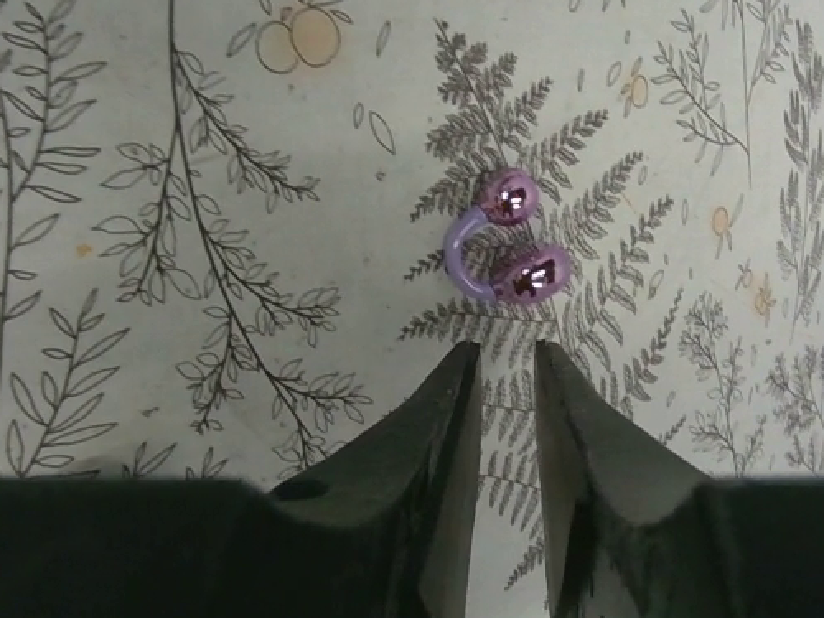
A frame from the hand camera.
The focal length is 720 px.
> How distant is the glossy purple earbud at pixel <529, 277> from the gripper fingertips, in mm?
Estimated at 18 millimeters.
